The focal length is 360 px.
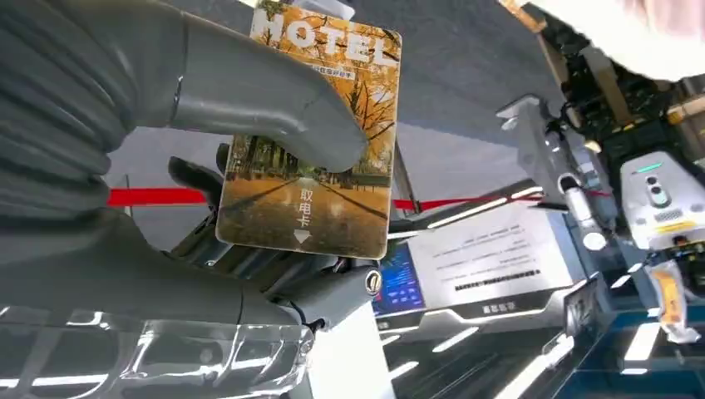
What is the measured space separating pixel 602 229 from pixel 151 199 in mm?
1677

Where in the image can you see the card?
(301, 206)

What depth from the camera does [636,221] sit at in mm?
1346

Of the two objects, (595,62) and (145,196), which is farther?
(595,62)

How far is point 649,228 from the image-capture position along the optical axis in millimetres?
1320

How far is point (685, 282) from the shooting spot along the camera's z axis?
4.227 ft

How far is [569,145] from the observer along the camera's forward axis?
1648mm

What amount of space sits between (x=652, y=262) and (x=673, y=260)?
6.3 centimetres

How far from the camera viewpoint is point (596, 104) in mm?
1541

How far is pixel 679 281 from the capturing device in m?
1.243

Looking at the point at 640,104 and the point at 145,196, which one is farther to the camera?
the point at 640,104

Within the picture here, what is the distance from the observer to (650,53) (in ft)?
1.709

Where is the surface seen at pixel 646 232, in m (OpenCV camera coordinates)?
(1.092, 0.113, 1.325)

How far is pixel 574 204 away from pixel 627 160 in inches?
10.17

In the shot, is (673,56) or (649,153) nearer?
(673,56)

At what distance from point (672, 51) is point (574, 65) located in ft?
4.310

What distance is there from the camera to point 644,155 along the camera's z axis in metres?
1.362

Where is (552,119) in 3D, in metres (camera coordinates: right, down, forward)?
(0.955, -0.397, 1.712)
